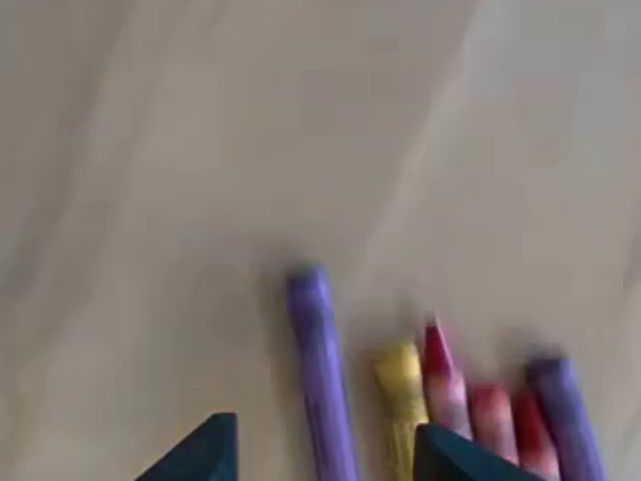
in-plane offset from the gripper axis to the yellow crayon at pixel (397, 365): right by 0.5 in / up by 0.1 in
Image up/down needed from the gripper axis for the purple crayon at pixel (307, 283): up
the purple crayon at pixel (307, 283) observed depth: 5.2 in
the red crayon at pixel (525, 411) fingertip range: 2.0 in
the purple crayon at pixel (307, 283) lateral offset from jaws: left by 0.2 in
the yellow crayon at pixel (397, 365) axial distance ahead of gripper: 1.0 in
